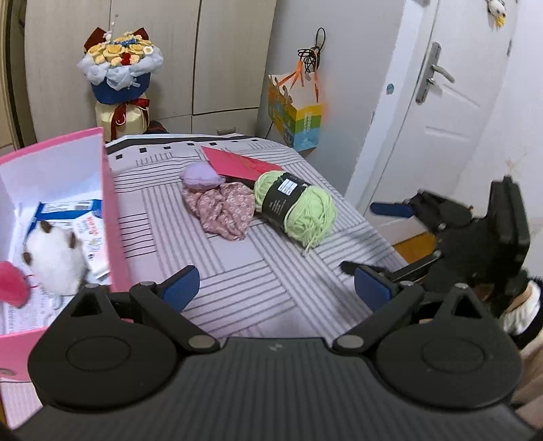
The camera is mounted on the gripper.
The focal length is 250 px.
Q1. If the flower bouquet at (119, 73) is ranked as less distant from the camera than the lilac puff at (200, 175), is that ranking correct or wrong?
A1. wrong

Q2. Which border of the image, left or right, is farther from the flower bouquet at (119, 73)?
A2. right

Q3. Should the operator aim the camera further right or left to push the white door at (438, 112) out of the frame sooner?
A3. left

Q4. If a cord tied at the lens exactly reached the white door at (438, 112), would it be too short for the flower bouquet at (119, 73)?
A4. no

